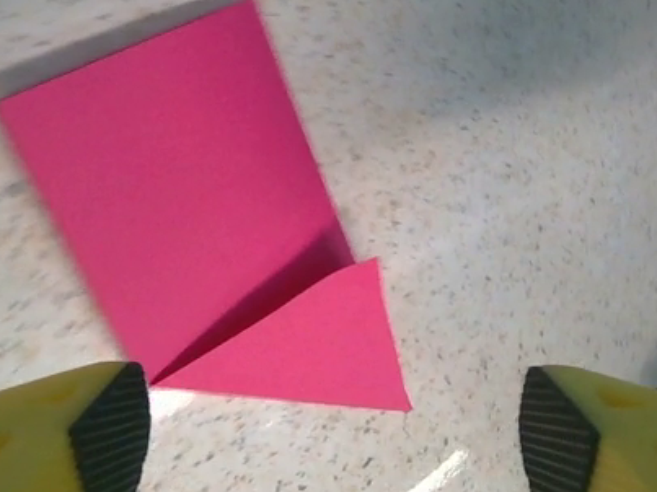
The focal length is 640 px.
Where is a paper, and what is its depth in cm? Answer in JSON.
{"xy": [167, 155], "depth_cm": 20.9}
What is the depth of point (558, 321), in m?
0.35
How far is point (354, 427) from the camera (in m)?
0.27
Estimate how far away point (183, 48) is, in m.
0.21
